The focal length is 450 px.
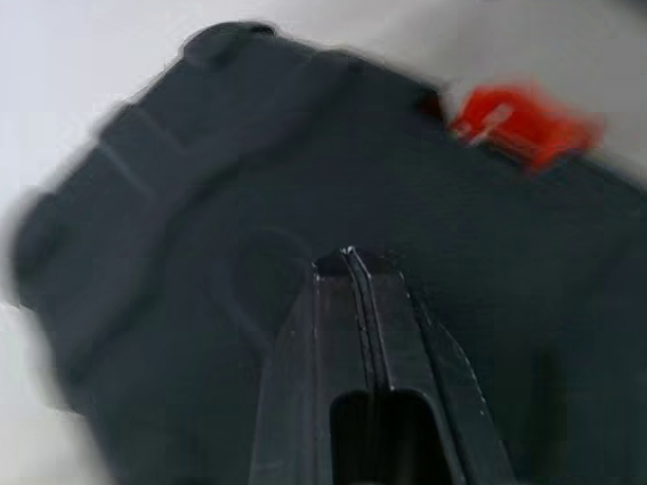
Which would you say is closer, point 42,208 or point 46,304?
point 46,304

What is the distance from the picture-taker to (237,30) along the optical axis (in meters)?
0.190

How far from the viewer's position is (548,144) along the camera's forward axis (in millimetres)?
118

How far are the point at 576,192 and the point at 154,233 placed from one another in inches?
4.37

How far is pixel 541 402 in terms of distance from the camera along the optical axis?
0.084m

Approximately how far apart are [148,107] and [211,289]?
0.093 metres

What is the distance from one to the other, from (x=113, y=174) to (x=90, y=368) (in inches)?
2.84

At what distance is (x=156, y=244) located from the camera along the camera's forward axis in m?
0.128

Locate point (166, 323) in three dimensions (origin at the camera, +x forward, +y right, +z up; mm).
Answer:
(114, -40, -21)

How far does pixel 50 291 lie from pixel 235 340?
0.257ft

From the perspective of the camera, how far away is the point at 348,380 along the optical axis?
2.42 inches

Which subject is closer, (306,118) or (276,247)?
(276,247)

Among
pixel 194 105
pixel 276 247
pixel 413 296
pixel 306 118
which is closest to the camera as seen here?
pixel 413 296

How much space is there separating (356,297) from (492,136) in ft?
0.226

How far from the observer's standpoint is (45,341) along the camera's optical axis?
131mm

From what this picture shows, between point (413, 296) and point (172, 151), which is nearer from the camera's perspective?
point (413, 296)

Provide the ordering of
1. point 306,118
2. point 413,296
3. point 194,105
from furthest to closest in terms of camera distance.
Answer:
point 194,105, point 306,118, point 413,296

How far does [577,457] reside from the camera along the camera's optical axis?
0.266ft

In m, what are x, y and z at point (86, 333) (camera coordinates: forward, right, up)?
(0.124, -0.067, -0.026)

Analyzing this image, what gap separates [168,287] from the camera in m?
0.120

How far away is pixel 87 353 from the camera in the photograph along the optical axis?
12.1cm

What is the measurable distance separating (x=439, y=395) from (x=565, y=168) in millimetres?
77

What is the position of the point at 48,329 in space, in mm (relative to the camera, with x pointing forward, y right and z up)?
(133, -83, -26)
